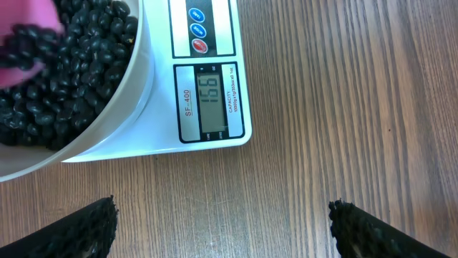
The gripper-frame move from the fingertips to the pink scoop is 5.0 inches to the left, 3.0 inches up and 3.6 inches forward.
In camera coordinates, the kitchen scale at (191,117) has a depth of 7.8 inches.
The side of the gripper that the kitchen scale is on is the left.
